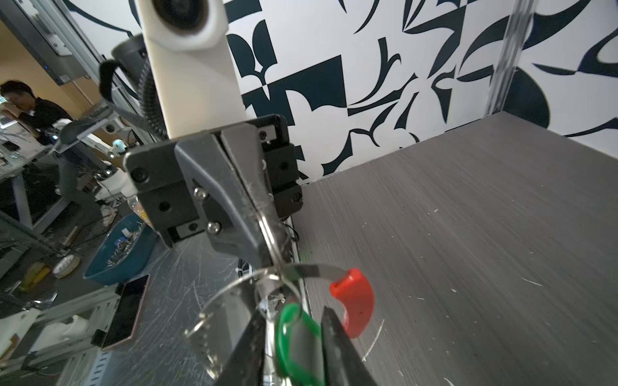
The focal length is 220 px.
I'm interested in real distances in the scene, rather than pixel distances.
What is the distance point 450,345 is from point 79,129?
2.944 feet

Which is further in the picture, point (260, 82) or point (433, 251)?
point (260, 82)

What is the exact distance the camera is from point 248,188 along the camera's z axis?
0.302 feet

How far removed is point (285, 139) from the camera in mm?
156

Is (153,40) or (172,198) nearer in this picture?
(153,40)

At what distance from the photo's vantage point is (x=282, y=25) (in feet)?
1.669

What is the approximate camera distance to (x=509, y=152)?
55.6 cm

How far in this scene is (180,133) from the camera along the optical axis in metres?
0.134

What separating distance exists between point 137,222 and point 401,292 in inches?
32.98

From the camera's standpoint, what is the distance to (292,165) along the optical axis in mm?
165

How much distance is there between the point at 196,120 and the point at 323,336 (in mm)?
129

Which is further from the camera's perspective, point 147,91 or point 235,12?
point 235,12

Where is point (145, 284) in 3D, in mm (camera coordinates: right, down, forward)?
(-411, 229, 593)

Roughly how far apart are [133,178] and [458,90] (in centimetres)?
87.0

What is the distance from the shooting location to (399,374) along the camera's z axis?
1.073 feet

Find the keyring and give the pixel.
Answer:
[355, 302]

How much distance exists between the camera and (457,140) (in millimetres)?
638

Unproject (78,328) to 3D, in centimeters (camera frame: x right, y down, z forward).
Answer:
(-55.5, 31.8, 55.1)
